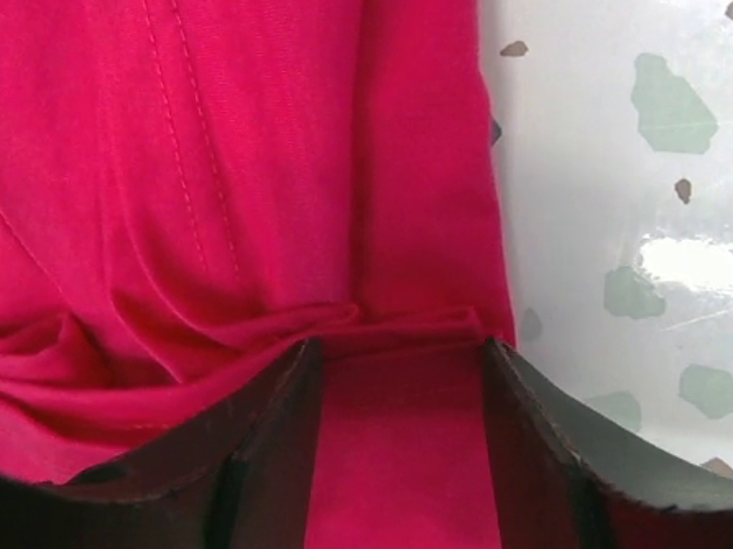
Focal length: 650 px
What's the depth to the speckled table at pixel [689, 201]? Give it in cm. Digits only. 12.9
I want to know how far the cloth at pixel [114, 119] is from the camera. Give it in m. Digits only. 0.139
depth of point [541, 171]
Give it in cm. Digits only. 13.6
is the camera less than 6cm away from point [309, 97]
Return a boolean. False
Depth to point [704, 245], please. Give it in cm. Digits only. 13.2
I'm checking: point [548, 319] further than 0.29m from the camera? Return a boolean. False
